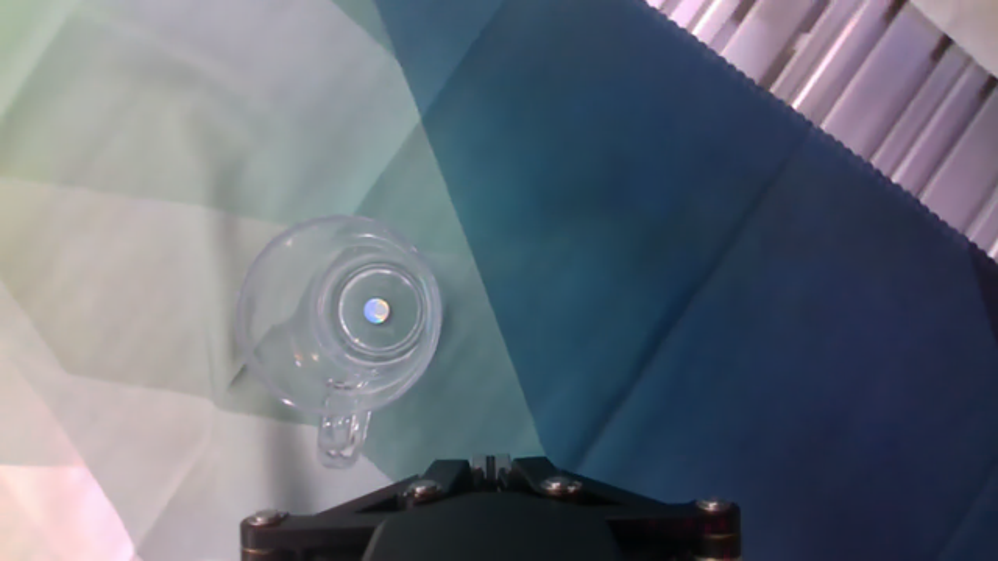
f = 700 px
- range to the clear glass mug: 44 cm
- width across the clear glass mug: 12 cm
